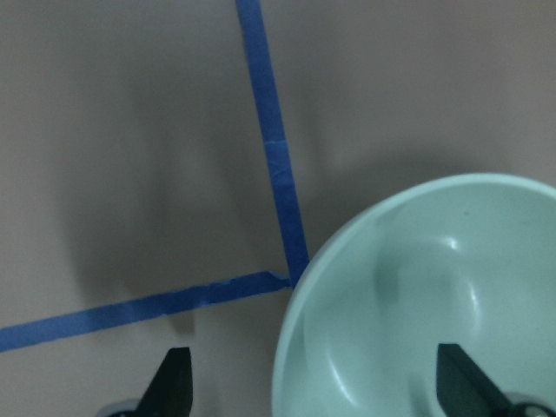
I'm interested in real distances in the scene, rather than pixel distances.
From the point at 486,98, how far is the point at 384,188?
0.064m

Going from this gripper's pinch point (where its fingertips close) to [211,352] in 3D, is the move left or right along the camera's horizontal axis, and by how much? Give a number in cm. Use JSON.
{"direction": "left", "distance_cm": 4.2}

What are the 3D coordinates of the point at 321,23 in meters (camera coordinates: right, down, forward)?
(0.017, -0.080, 0.172)

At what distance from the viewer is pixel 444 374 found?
0.139m

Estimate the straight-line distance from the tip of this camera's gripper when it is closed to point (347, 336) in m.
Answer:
0.021

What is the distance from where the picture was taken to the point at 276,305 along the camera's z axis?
178 mm

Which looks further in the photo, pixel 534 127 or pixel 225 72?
pixel 534 127

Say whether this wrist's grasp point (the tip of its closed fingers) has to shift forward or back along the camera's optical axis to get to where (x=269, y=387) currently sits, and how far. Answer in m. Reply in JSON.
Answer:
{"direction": "forward", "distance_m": 0.020}

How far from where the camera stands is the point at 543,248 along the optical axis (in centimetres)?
15.1

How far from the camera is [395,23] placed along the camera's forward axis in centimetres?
17.7

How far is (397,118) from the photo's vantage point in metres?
0.180

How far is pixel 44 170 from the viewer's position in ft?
0.529

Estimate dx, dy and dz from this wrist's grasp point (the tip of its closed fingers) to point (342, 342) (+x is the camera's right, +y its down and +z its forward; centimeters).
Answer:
(1.4, -0.1, 1.2)

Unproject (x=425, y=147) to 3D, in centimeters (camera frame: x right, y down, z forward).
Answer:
(6.6, -2.9, 18.3)

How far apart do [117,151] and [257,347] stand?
0.338 ft

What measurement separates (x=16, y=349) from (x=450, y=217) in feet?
0.606

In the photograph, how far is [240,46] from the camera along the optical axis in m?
0.168

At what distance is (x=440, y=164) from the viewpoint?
185mm

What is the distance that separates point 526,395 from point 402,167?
109 mm

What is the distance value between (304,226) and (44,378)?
126mm

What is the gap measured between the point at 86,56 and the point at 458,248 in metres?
0.173

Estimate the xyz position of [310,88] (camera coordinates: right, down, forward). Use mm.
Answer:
(13, -53, 174)

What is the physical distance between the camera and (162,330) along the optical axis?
17.2 centimetres

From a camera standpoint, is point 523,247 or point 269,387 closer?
point 523,247
